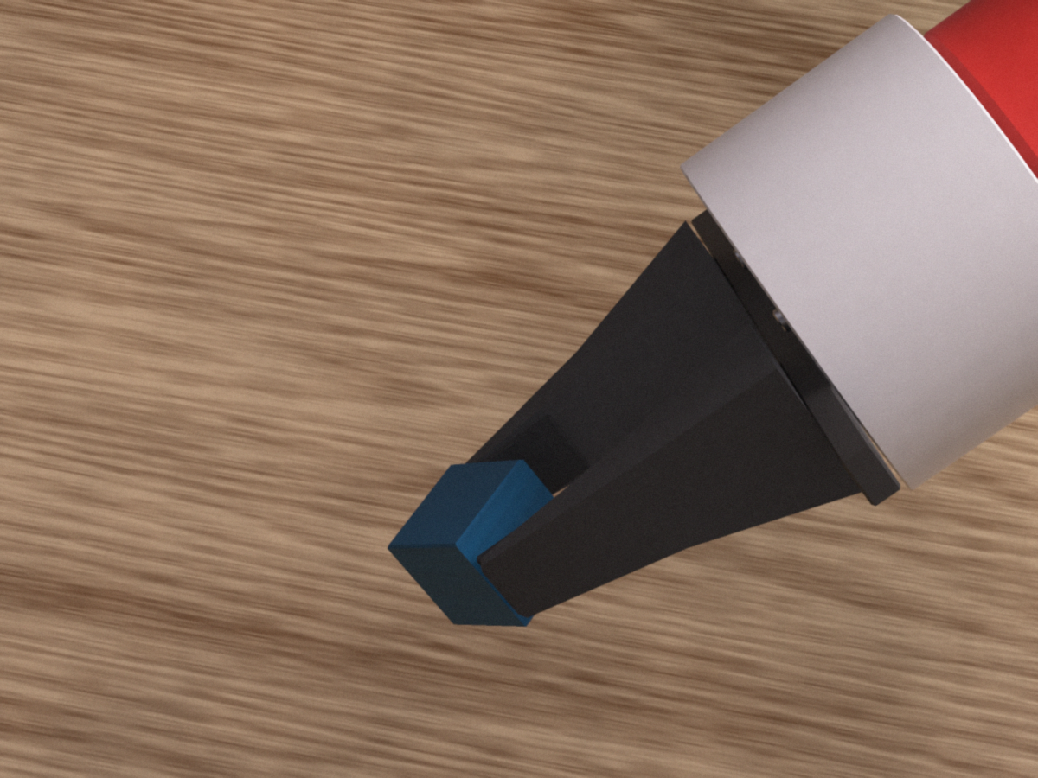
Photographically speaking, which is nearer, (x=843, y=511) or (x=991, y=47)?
(x=991, y=47)

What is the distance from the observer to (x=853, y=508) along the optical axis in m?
0.656

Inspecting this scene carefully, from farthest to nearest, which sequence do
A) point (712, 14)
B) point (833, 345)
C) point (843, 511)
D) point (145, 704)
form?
1. point (712, 14)
2. point (843, 511)
3. point (145, 704)
4. point (833, 345)

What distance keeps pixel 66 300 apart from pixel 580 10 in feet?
0.687

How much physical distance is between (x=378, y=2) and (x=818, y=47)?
0.156m

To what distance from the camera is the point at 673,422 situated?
393 mm

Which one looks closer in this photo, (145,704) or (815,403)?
(815,403)

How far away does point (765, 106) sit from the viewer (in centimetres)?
41.0

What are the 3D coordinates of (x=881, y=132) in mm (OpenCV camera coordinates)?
(65, -46, 383)

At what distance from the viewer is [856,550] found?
0.649 metres

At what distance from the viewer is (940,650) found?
63.3cm

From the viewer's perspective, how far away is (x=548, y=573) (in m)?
0.407

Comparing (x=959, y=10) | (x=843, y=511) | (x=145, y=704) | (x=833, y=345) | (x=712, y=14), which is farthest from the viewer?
(x=712, y=14)

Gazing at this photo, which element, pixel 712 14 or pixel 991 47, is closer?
pixel 991 47

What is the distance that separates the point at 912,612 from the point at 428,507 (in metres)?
0.252

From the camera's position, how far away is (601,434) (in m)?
0.444

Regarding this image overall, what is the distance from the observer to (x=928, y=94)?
38.2cm

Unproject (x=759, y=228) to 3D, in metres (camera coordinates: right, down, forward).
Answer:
(0.043, -0.029, 0.386)

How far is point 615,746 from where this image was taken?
0.613m

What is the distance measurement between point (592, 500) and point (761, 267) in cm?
5.4

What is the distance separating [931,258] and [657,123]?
0.361 meters

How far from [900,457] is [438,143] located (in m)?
0.357

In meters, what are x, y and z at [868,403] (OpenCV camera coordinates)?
(0.063, 0.003, 0.384)
